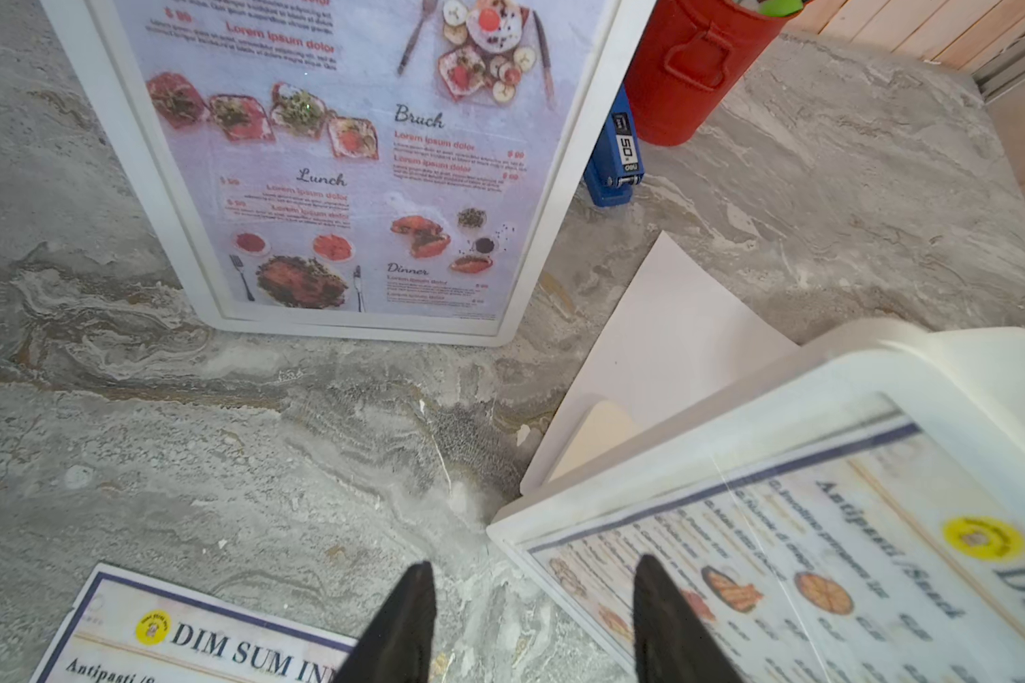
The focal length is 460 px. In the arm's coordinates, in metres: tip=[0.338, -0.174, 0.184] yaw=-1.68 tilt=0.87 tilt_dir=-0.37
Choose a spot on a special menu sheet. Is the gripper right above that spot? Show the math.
Special menu sheet: pixel (365, 48)
Where the gripper would land: (443, 531)
Offset right in the picture ≈ -0.050 m
Offset up in the picture ≈ 0.135 m
Picture right, in the arm's axes = (cos(yaw), sin(yaw)) = (cos(-1.68), sin(-1.68)) = (-0.109, -0.994)
Picture up, in the arm's axes = (-sin(yaw), cos(yaw)) = (0.994, -0.109)
Move = offset right × picture right + offset up × picture up = -0.050 × (-0.109, -0.994) + 0.135 × (0.994, -0.109) = (0.140, 0.035) m
Goal = tip + move = (0.338, -0.174) + (0.140, 0.035) = (0.478, -0.139) m
Length of the move = √(0.140² + 0.035²) = 0.144 m
Lined up (within 0.02 m)? 0.144 ≥ 0.02, so no
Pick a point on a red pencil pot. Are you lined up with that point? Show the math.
Red pencil pot: pixel (701, 43)
Where the gripper would land: (443, 531)
Offset right in the picture ≈ 0.135 m
Offset up in the picture ≈ 0.270 m
Picture right, in the arm's axes = (cos(yaw), sin(yaw)) = (cos(-1.68), sin(-1.68)) = (-0.109, -0.994)
Picture up, in the arm's axes = (-sin(yaw), cos(yaw)) = (0.994, -0.109)
Move = offset right × picture right + offset up × picture up = 0.135 × (-0.109, -0.994) + 0.270 × (0.994, -0.109) = (0.254, -0.164) m
Goal = tip + move = (0.338, -0.174) + (0.254, -0.164) = (0.592, -0.338) m
Length of the move = √(0.254² + (-0.164)²) = 0.302 m
Lined up (within 0.02 m)? 0.302 ≥ 0.02, so no
